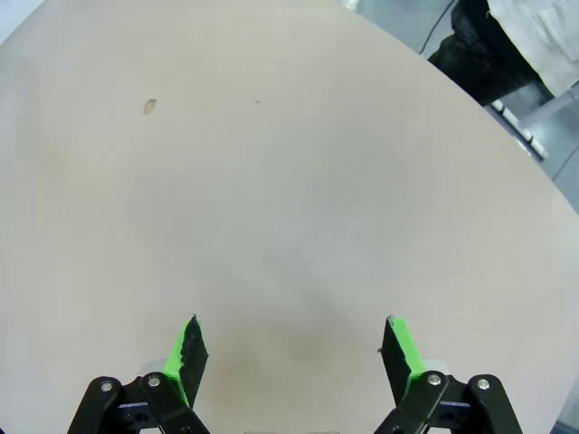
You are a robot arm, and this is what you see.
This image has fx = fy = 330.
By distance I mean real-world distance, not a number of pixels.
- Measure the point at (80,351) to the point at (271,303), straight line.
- 0.165 m
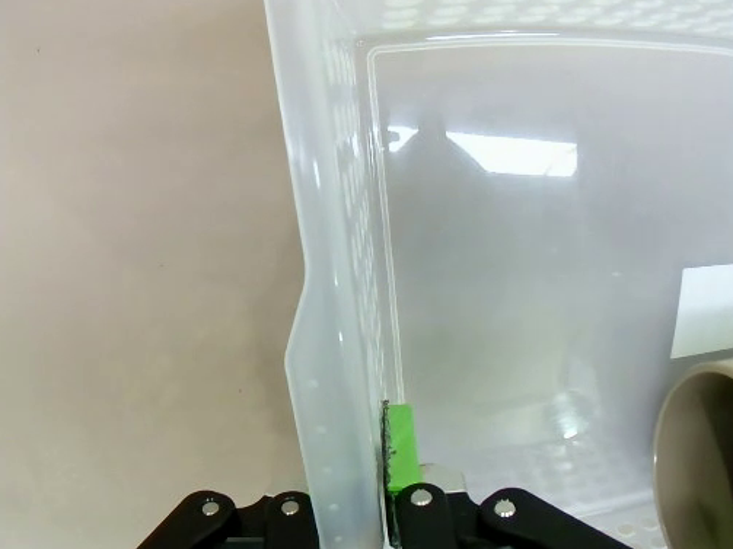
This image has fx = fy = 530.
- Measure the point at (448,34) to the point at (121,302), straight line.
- 0.142 m
